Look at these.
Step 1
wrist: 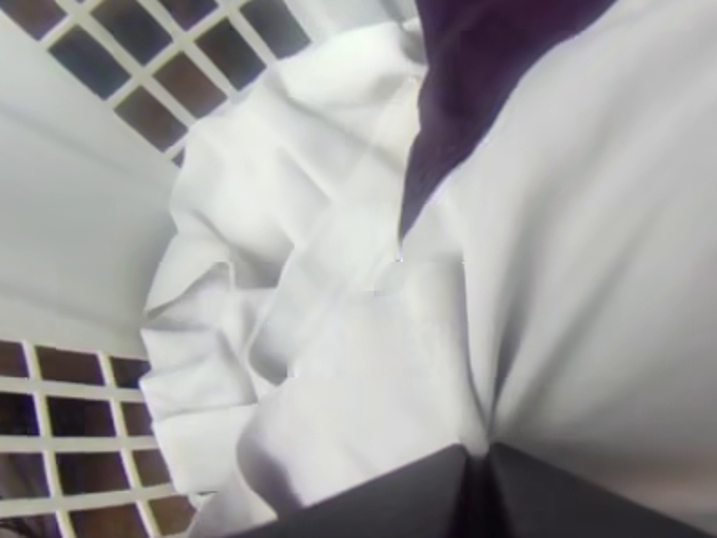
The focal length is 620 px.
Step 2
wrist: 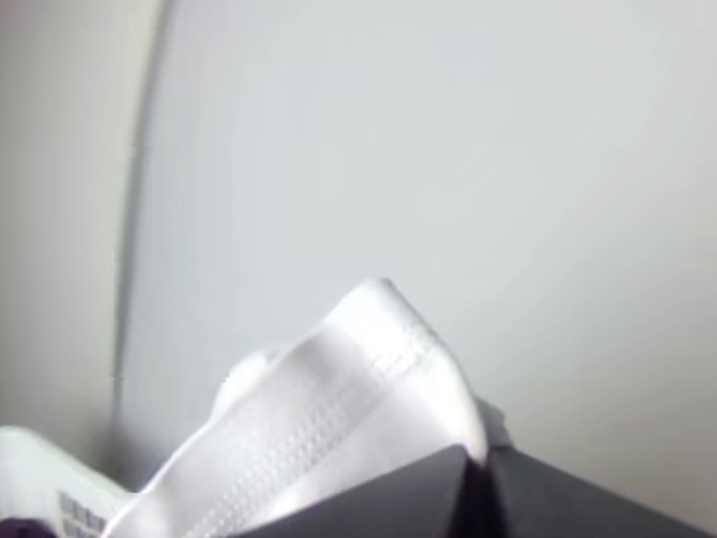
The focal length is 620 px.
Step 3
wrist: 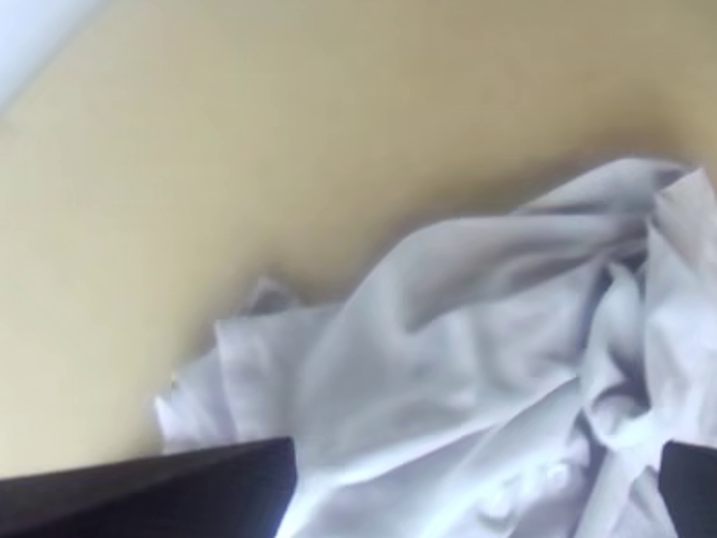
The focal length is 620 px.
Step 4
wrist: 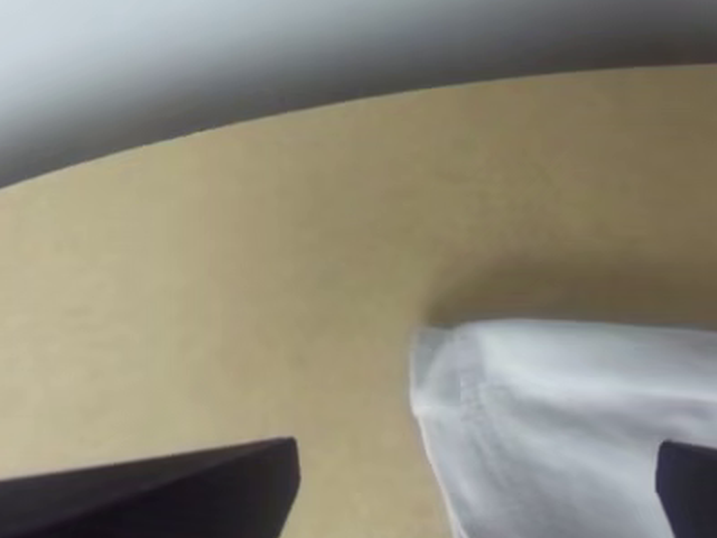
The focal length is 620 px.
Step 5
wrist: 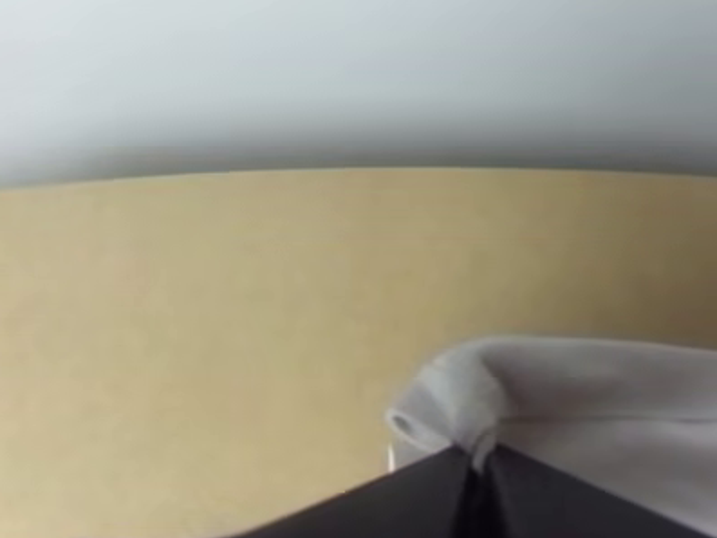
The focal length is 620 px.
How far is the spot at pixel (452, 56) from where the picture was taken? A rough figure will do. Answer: Looking through the camera, the spot at pixel (452, 56) is about 410 millimetres away.
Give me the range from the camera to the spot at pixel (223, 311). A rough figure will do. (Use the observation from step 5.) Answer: Along the camera's viewing axis, the spot at pixel (223, 311) is 283 millimetres out.
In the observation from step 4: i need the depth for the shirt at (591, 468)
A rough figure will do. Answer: The shirt at (591, 468) lies at roughly 148 millimetres from the camera.
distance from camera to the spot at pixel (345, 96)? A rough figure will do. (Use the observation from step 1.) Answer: From the lens, the spot at pixel (345, 96) is about 243 millimetres away.
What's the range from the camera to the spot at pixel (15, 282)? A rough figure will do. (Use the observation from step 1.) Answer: The distance between the camera and the spot at pixel (15, 282) comes out to 216 millimetres.
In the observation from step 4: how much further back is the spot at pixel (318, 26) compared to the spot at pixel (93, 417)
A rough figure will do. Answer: Relative to the camera, the spot at pixel (318, 26) is deeper than the spot at pixel (93, 417) by 140 millimetres.
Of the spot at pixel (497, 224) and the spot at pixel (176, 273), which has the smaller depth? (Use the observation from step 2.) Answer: Checking the spot at pixel (497, 224) against the spot at pixel (176, 273), the one with less depth is the spot at pixel (497, 224).
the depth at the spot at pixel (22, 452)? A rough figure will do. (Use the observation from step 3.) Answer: The camera is separated from the spot at pixel (22, 452) by 339 millimetres.
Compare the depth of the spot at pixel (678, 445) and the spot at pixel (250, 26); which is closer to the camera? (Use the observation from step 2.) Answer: The nearer to the camera, of the spot at pixel (678, 445) and the spot at pixel (250, 26), is the spot at pixel (678, 445).
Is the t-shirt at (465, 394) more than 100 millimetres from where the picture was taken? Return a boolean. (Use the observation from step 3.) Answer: True
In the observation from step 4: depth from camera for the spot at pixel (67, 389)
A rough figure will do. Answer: From the look of it, the spot at pixel (67, 389) is 166 millimetres from the camera.
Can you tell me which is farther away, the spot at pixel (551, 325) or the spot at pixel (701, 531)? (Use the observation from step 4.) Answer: As for the spot at pixel (551, 325) and the spot at pixel (701, 531), the farther away is the spot at pixel (551, 325).
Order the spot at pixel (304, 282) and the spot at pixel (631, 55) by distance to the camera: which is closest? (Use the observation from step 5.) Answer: Depth-wise, of the spot at pixel (304, 282) and the spot at pixel (631, 55), the nearer is the spot at pixel (304, 282).
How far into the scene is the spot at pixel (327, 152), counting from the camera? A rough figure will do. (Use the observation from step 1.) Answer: Seen from the camera, the spot at pixel (327, 152) lies at a depth of 239 millimetres.
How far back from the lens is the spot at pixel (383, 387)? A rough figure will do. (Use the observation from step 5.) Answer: Along the camera's viewing axis, the spot at pixel (383, 387) is 259 millimetres out.
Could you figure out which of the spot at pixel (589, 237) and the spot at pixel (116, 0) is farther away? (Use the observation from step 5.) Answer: Checking the spot at pixel (589, 237) against the spot at pixel (116, 0), the farther from the camera turns out to be the spot at pixel (116, 0).
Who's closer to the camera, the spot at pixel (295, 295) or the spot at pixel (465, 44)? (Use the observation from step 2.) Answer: For the spot at pixel (295, 295) versus the spot at pixel (465, 44), closer to the camera is the spot at pixel (465, 44).
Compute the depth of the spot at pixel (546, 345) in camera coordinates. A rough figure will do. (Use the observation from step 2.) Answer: The spot at pixel (546, 345) has a depth from the camera of 548 millimetres.
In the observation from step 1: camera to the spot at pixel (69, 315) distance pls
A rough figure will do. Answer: The scene depth at the spot at pixel (69, 315) is 234 millimetres.
